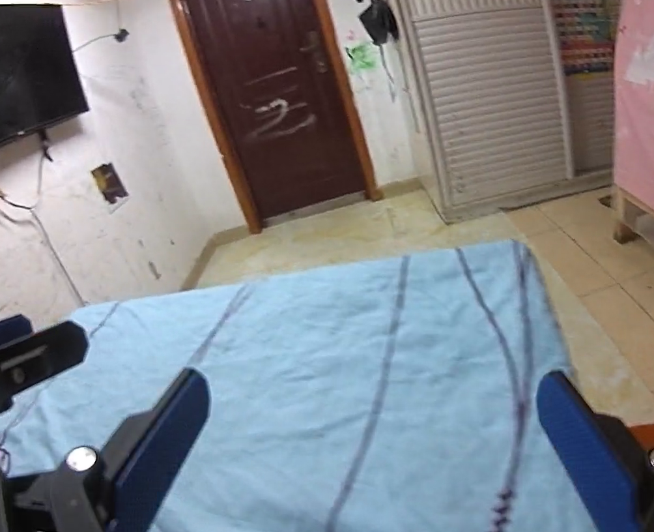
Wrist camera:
Q: Which has more distance from the camera: point (383, 509) or point (559, 37)?
A) point (383, 509)
B) point (559, 37)
A: B
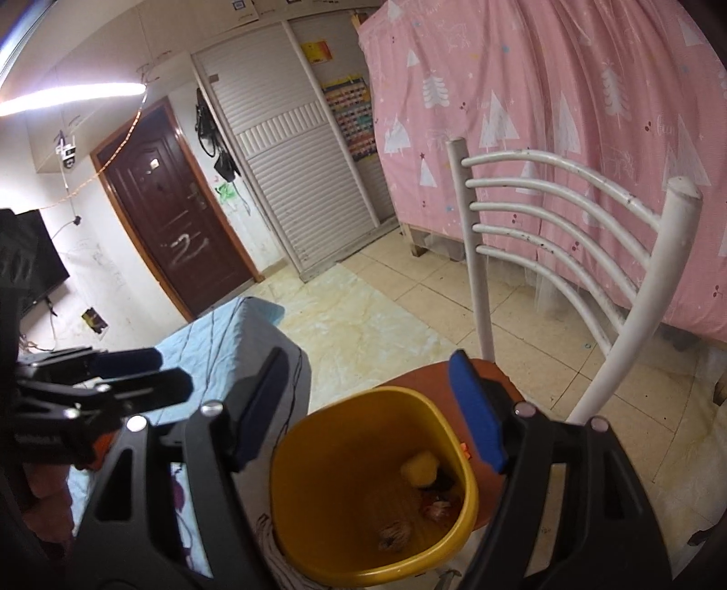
Q: Which has more distance from the camera: point (286, 281) or point (263, 319)?
A) point (263, 319)
B) point (286, 281)
A: B
